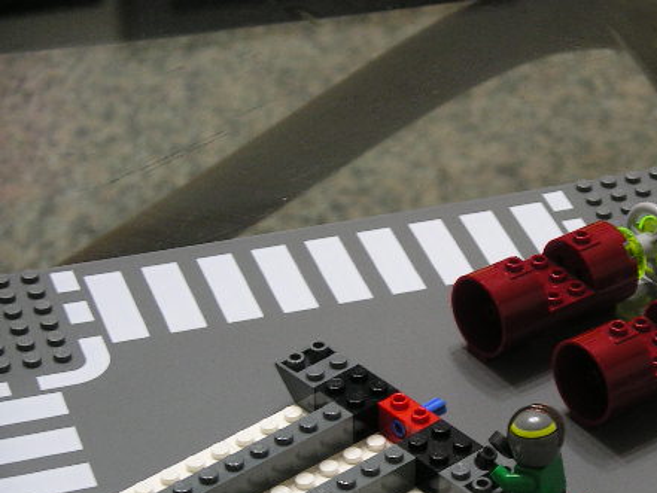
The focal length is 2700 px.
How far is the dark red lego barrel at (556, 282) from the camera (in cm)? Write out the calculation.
Opposite edges: (456, 326), (630, 251)
True size ~ 5.2 cm
Size in pixels = sqrt((630 - 456)**2 + (326 - 251)**2) = 189 px
Distance = focal length * true size / size in pixels = 2700 * 5.2 / 189 = 74.3 cm
